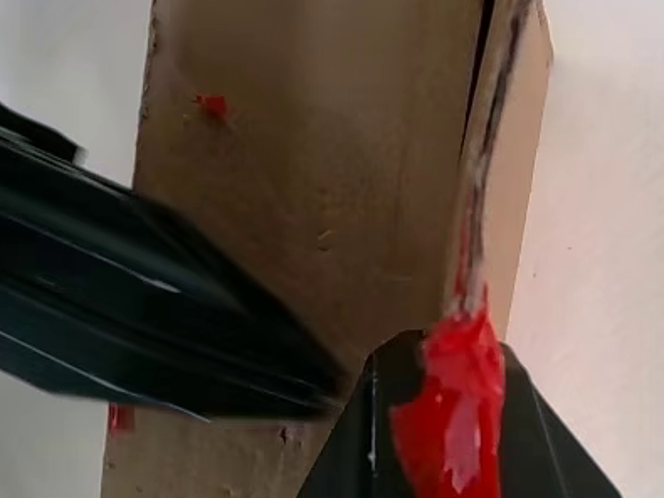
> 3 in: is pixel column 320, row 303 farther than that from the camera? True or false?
True.
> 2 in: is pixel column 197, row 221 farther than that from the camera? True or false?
True.
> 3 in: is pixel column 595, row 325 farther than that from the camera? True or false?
True.
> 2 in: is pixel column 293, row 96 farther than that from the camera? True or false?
True.
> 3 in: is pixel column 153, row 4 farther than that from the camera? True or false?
True.
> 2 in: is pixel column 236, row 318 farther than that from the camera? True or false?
True.
